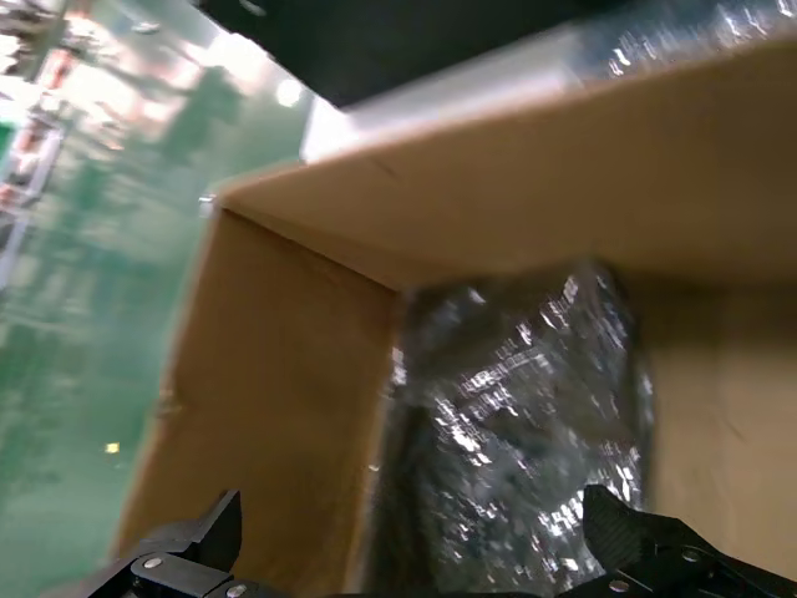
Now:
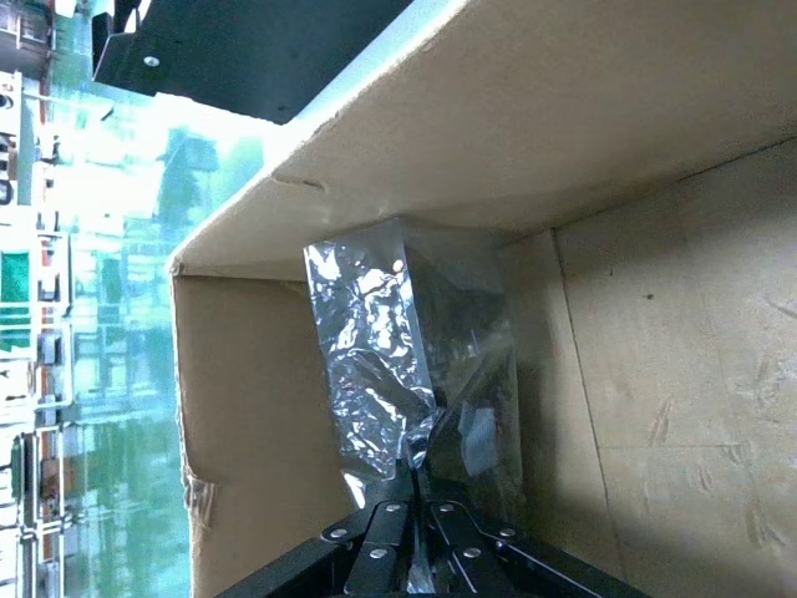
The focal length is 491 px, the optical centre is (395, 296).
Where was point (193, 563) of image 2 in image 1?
[137, 473]
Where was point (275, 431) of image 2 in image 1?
[253, 381]
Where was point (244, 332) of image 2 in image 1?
[260, 281]
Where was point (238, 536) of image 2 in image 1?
[187, 463]
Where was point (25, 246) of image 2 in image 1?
[12, 122]
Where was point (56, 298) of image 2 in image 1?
[24, 185]
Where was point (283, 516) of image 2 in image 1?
[231, 460]
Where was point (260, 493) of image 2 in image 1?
[220, 432]
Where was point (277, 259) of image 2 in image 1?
[317, 228]
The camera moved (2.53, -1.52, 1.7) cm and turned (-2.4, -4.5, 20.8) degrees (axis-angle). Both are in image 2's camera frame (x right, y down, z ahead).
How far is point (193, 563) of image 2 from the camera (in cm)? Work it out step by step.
In image 1: (137, 473)
Lens distortion: small
Corrected for the turn = (137, 473) rotated by (2.4, 4.5, -20.8) degrees = (258, 514)
Shift in x = 258 - 193 = 65 px
Pixels from centre = 258 - 395 = -137 px
Depth = (focal length × move right - pixels from centre × move ahead) / shift = (491 × 2.53 - (-137) × 1.7) / 65 = (1242.23 - (-232.9)) / 65 = 1475.13 / 65 = 22.7 cm
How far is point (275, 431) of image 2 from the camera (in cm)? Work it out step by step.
In image 1: (253, 381)
Lens distortion: small
Corrected for the turn = (253, 381) rotated by (2.4, 4.5, -20.8) degrees = (329, 396)
Shift in x = 329 - 275 = 54 px
Pixels from centre = 329 - 395 = -66 px
Depth = (focal length × move right - pixels from centre × move ahead) / shift = (491 × 2.53 - (-66) × 1.7) / 54 = (1242.23 - (-112.2)) / 54 = 1354.43 / 54 = 25.1 cm
